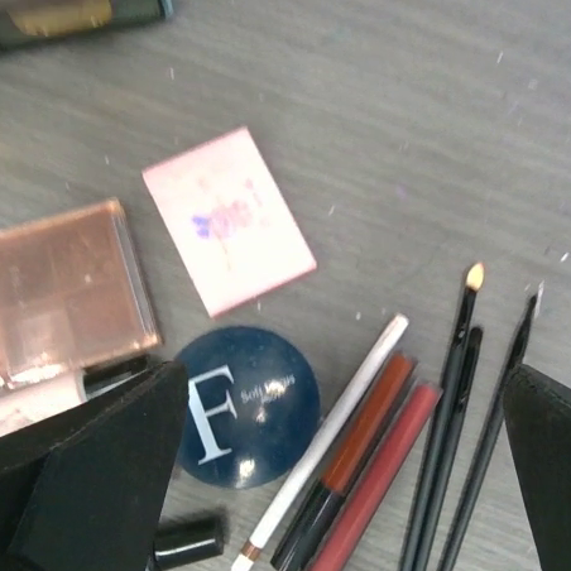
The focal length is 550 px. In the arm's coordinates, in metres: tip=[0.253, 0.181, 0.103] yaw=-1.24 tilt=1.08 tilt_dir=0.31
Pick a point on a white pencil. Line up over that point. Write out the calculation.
White pencil: at (322, 442)
Going straight down, the gripper lands at: (333, 395)
Error right in the image ≈ -0.005 m
Error up in the image ≈ -0.021 m
Image right, in the arm's axes = (cos(yaw), sin(yaw)) = (cos(-1.24), sin(-1.24)) = (0.325, -0.946)
Image up, in the arm's axes = (-sin(yaw), cos(yaw)) = (0.946, 0.325)
Move = error right × image right + error up × image up = -0.005 × (0.325, -0.946) + (-0.021) × (0.946, 0.325) = (-0.021, -0.002) m
Target = tip + move = (0.253, 0.181) + (-0.021, -0.002) = (0.232, 0.179) m
Length of the move = √((-0.021)² + (-0.002)²) = 0.021 m
Already lined up (within 0.02 m)? 0.021 ≥ 0.02, so no
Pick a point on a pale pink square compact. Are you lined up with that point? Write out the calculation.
Pale pink square compact: at (228, 216)
Going straight down, the gripper lands at: (333, 395)
Error right in the image ≈ -0.048 m
Error up in the image ≈ 0.077 m
Image right, in the arm's axes = (cos(yaw), sin(yaw)) = (cos(-1.24), sin(-1.24)) = (0.325, -0.946)
Image up, in the arm's axes = (-sin(yaw), cos(yaw)) = (0.946, 0.325)
Move = error right × image right + error up × image up = -0.048 × (0.325, -0.946) + 0.077 × (0.946, 0.325) = (0.057, 0.070) m
Target = tip + move = (0.253, 0.181) + (0.057, 0.070) = (0.310, 0.251) m
Length of the move = √(0.057² + 0.070²) = 0.090 m
Lined up (within 0.02 m)? 0.090 ≥ 0.02, so no
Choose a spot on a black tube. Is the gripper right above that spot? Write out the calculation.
Black tube: at (183, 541)
Going straight down, the gripper lands at: (333, 395)
Error right in the image ≈ -0.059 m
Error up in the image ≈ -0.058 m
Image right, in the arm's axes = (cos(yaw), sin(yaw)) = (cos(-1.24), sin(-1.24)) = (0.325, -0.946)
Image up, in the arm's axes = (-sin(yaw), cos(yaw)) = (0.946, 0.325)
Move = error right × image right + error up × image up = -0.059 × (0.325, -0.946) + (-0.058) × (0.946, 0.325) = (-0.074, 0.037) m
Target = tip + move = (0.253, 0.181) + (-0.074, 0.037) = (0.179, 0.218) m
Length of the move = √((-0.074)² + 0.037²) = 0.083 m
Lined up (within 0.02 m)? 0.083 ≥ 0.02, so no
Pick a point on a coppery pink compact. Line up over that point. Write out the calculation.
Coppery pink compact: at (60, 291)
Going straight down, the gripper lands at: (333, 395)
Error right in the image ≈ -0.119 m
Error up in the image ≈ 0.043 m
Image right, in the arm's axes = (cos(yaw), sin(yaw)) = (cos(-1.24), sin(-1.24)) = (0.325, -0.946)
Image up, in the arm's axes = (-sin(yaw), cos(yaw)) = (0.946, 0.325)
Move = error right × image right + error up × image up = -0.119 × (0.325, -0.946) + 0.043 × (0.946, 0.325) = (0.002, 0.127) m
Target = tip + move = (0.253, 0.181) + (0.002, 0.127) = (0.255, 0.308) m
Length of the move = √(0.002² + 0.127²) = 0.127 m
Already lined up (within 0.02 m)? 0.127 ≥ 0.02, so no
